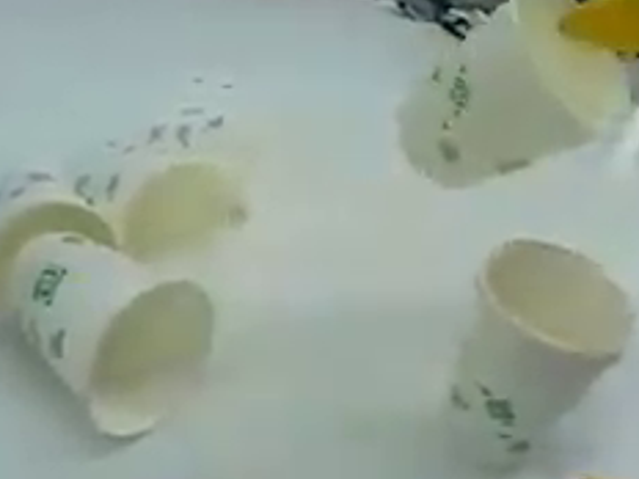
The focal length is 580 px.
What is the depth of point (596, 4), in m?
0.222
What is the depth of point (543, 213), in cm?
51.2
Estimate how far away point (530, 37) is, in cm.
21.5
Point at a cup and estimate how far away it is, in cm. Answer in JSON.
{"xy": [527, 381], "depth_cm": 22.1}
